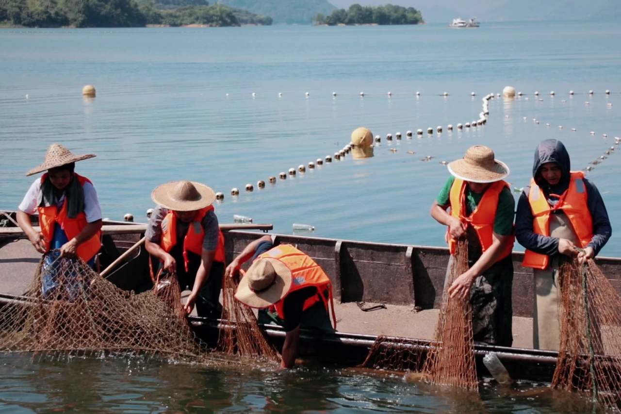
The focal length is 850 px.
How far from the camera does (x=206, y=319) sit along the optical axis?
24.9ft

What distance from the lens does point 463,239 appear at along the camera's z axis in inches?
246

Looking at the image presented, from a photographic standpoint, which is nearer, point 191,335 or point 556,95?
point 191,335

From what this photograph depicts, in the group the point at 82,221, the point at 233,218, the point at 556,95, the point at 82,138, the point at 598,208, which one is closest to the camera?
the point at 598,208

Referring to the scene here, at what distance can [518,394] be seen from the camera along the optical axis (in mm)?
6707

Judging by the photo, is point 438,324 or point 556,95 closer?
point 438,324

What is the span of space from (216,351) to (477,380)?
7.67 feet

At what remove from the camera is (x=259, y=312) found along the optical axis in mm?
7586

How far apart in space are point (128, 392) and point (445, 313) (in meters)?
2.77

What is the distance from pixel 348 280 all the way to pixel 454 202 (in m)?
2.64

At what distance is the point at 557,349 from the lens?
6578 millimetres

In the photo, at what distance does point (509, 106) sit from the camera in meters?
32.8

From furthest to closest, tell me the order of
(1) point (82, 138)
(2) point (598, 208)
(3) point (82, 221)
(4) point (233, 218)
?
(1) point (82, 138), (4) point (233, 218), (3) point (82, 221), (2) point (598, 208)

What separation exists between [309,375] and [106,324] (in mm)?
1832

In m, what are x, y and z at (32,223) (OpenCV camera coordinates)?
(-3.38, 0.19, 10.30)

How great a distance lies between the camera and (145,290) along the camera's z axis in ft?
29.8

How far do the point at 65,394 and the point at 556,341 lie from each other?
4085mm

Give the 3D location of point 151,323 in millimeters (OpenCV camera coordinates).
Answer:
(-1385, 1015, 7379)

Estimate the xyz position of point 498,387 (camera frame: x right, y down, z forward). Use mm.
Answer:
(1508, 1447, 6789)

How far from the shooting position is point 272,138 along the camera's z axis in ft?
83.3

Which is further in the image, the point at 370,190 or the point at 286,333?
the point at 370,190

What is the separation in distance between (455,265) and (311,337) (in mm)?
1498

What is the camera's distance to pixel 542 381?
21.9ft
